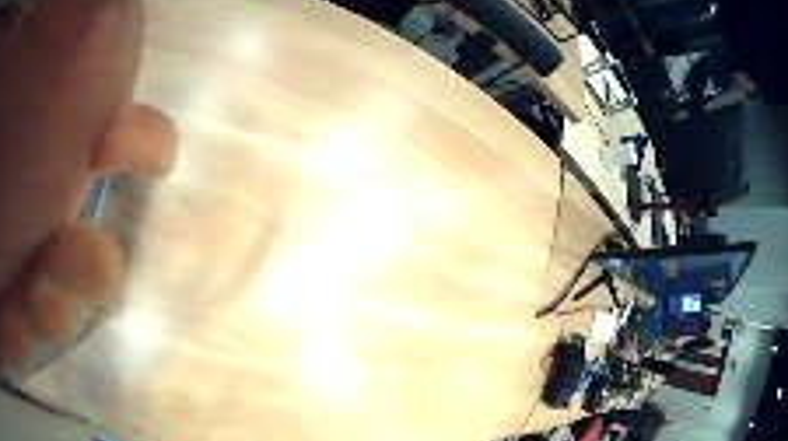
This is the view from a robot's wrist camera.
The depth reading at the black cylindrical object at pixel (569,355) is 57.3 centimetres.
